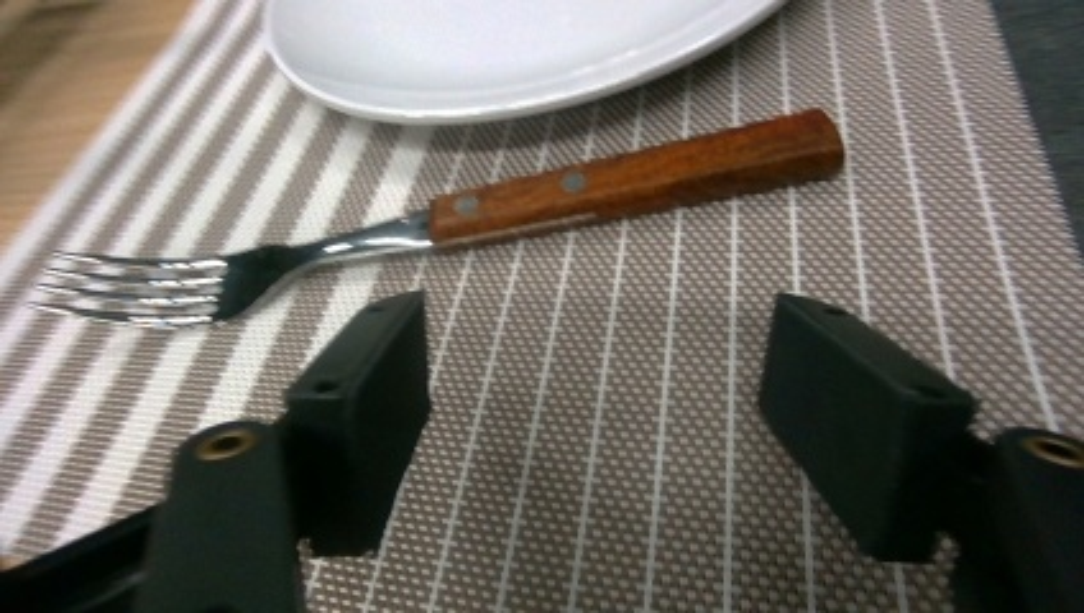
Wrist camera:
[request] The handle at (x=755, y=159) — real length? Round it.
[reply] 10 centimetres
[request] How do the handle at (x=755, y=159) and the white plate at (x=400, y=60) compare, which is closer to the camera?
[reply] the handle
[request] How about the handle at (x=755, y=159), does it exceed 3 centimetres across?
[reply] no
